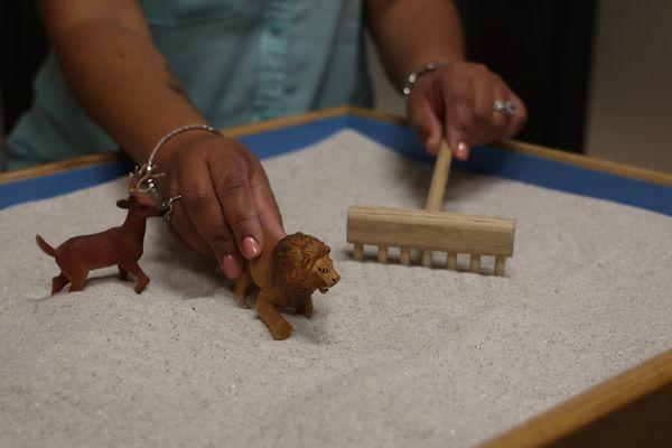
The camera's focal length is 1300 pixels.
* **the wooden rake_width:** 118 millimetres
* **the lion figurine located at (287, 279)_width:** 44 millimetres
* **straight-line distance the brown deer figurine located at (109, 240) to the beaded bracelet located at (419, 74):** 386 millimetres
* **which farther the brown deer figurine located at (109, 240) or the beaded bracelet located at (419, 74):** the beaded bracelet
